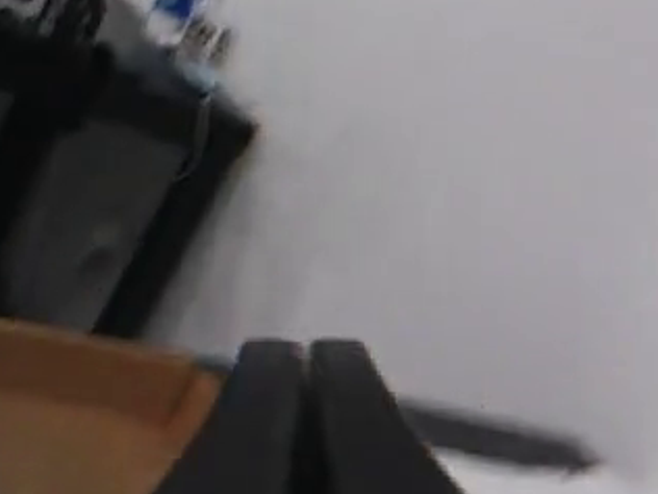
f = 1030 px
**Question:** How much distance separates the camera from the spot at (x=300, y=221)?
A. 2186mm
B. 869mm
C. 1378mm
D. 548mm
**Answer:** C.

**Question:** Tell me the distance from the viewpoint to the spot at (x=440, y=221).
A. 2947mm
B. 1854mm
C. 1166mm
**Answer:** C.

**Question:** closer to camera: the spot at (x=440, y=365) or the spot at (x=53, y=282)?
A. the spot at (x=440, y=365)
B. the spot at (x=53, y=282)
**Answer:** A.

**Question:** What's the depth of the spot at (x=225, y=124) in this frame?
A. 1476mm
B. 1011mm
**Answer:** A.

